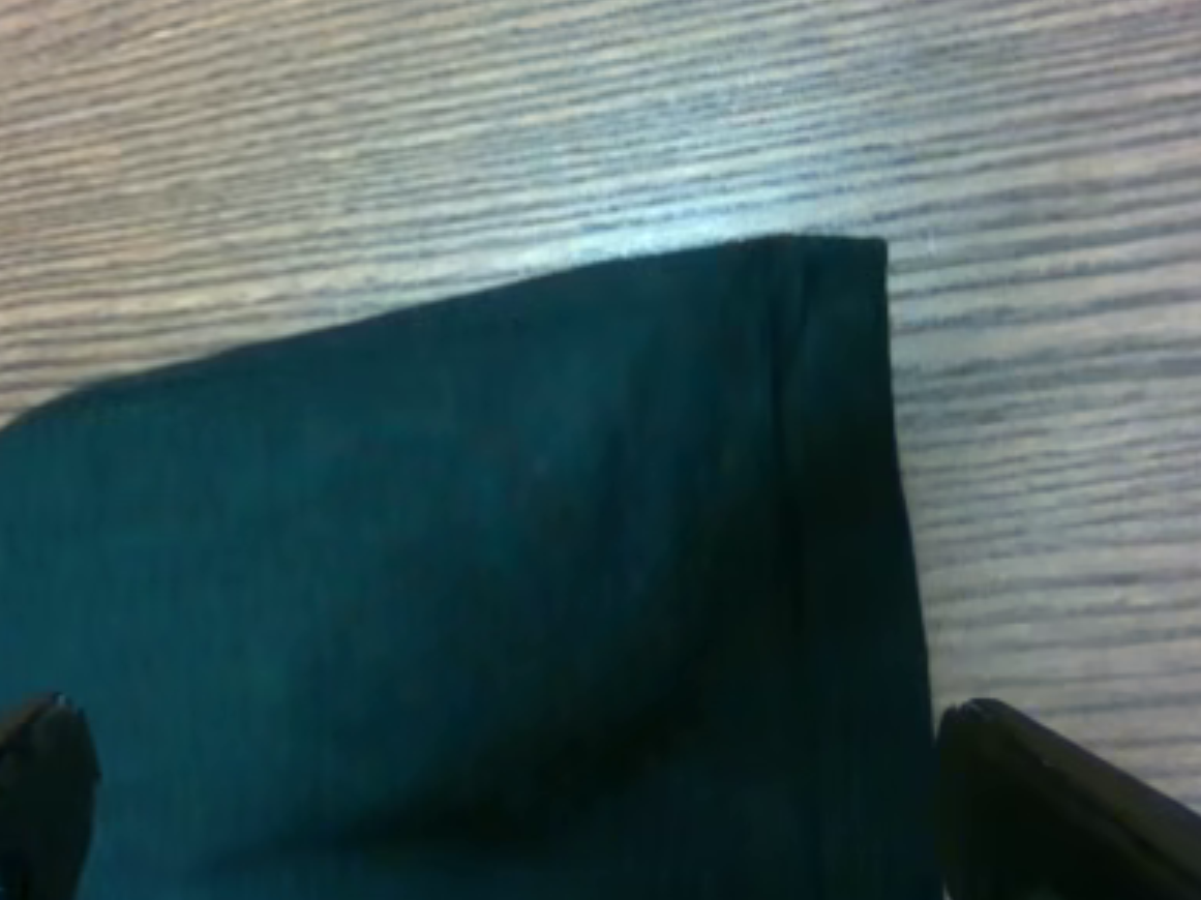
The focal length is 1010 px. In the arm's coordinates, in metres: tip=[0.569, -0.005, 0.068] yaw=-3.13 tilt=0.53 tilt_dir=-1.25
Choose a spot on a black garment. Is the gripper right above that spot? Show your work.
Black garment: pixel (445, 569)
Going straight down, the gripper lands at: (582, 632)
Offset right in the picture: about -0.022 m
Offset up in the picture: about 0.009 m
Picture right, in the arm's axes = (cos(yaw), sin(yaw)) = (cos(-3.13), sin(-3.13)) = (-1.000, -0.012)
Picture up, in the arm's axes = (-sin(yaw), cos(yaw)) = (0.012, -1.000)
Move = offset right * picture right + offset up * picture up = -0.022 * (-1.000, -0.012) + 0.009 * (0.012, -1.000) = (0.022, -0.009) m
New position = tip + move = (0.569, -0.005) + (0.022, -0.009) = (0.591, -0.014) m
Distance to move = sqrt(0.022^2 + (-0.009)^2) = 0.024 m
Lined up (within 0.02 m)? 0.024 >= 0.02, so no
